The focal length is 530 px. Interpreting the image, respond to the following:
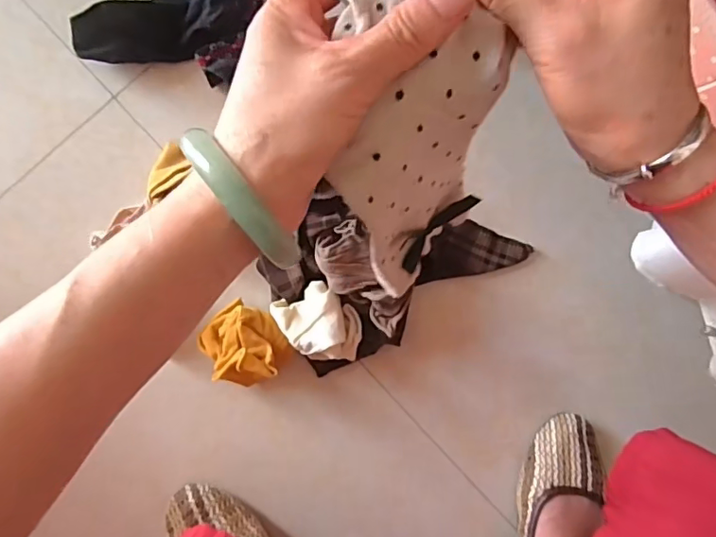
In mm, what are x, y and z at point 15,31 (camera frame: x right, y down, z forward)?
(-316, -219, 487)

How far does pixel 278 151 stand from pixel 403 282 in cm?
12.7

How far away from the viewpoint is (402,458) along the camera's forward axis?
1.751 ft

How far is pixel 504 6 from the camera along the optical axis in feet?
0.667

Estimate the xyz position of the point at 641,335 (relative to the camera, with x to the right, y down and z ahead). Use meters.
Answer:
(0.294, 0.069, 0.546)

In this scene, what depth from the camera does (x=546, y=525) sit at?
0.493 metres

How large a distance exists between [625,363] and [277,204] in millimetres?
485

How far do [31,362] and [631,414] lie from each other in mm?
549

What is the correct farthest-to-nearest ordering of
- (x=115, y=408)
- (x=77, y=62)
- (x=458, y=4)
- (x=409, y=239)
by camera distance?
(x=77, y=62), (x=409, y=239), (x=115, y=408), (x=458, y=4)

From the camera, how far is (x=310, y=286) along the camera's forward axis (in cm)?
48.8

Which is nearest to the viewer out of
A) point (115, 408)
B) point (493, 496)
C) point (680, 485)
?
point (115, 408)

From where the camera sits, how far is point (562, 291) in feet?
1.812

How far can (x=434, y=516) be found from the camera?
540 millimetres

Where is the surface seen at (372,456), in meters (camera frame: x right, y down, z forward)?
(0.014, 0.189, 0.532)

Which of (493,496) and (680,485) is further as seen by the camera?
(493,496)

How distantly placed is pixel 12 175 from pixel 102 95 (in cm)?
11.0

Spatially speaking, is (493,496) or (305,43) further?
(493,496)

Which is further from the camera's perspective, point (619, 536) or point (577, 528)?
point (577, 528)

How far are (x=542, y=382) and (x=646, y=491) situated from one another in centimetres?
15.8

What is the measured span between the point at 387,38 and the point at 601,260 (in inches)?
17.01

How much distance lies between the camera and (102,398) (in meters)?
0.210

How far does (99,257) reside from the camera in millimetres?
191

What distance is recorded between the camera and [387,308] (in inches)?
18.92
